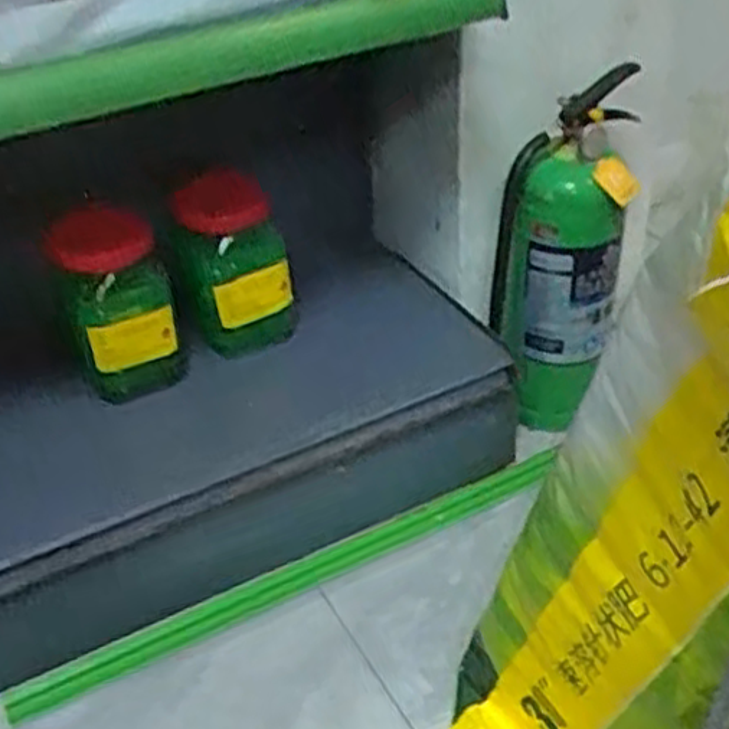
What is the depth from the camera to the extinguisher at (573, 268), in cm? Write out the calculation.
Edge pixels: (608, 70), (532, 430)
Actual span parallel to the image plane ≈ 43.7 cm
Apparent span = √((608 − 532)² + (430 − 70)²) = 368 px
Focal length ≈ 960 px
Distance = focal length × actual span / apparent span = 960 × 43.7 / 368 = 114.0 cm
